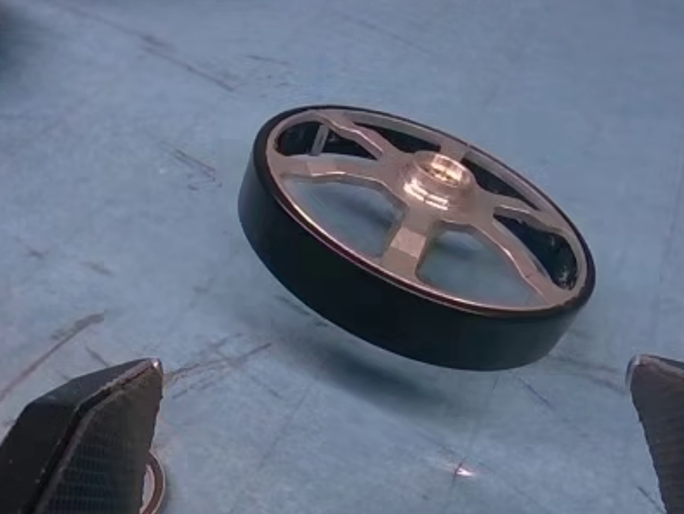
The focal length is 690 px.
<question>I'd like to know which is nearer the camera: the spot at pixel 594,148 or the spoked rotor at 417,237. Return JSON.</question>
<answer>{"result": "spoked rotor at 417,237"}</answer>
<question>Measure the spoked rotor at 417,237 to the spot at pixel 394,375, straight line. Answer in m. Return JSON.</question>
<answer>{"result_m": 0.037}</answer>
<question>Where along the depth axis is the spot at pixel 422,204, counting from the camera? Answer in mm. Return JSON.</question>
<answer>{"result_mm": 162}</answer>
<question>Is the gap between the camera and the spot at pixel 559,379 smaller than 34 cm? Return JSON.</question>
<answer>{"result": true}</answer>
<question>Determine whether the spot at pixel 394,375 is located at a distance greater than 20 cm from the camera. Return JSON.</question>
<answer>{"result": false}</answer>
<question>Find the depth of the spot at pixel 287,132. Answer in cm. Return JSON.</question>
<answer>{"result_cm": 17.5}</answer>
